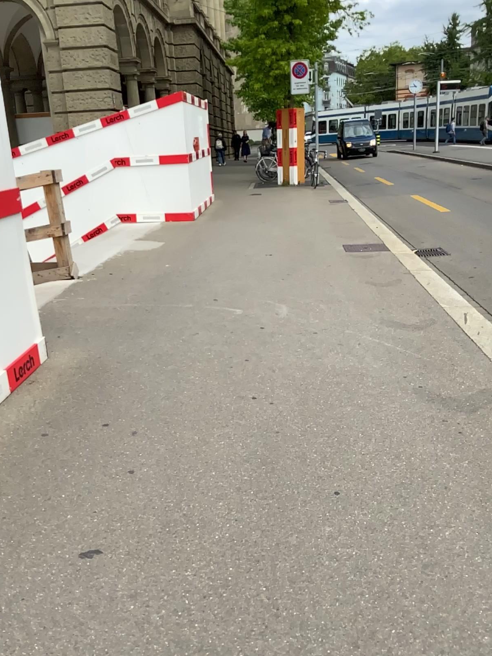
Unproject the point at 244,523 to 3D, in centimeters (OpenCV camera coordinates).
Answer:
(0, 74, 243)

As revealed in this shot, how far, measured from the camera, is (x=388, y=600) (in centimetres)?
200

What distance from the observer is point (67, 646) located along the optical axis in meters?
1.86

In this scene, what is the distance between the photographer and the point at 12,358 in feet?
12.6

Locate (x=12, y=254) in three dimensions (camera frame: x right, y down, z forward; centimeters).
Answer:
(-139, -44, 389)

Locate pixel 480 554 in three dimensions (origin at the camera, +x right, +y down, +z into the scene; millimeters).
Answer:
(806, 778, 2211)

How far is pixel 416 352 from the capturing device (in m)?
4.21

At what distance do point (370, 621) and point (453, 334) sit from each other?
299 centimetres

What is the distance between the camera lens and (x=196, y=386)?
3.75m

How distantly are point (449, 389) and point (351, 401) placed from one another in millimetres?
591

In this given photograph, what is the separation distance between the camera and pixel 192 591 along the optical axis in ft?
6.79

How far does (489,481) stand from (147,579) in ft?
4.76

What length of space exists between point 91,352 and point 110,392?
2.51 ft

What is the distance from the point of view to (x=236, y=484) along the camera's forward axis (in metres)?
2.71

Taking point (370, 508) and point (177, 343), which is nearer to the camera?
point (370, 508)

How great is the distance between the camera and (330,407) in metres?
3.42

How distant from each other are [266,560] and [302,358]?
6.69 ft

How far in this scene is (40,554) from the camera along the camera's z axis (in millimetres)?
2280

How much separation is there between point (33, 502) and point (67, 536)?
308 mm
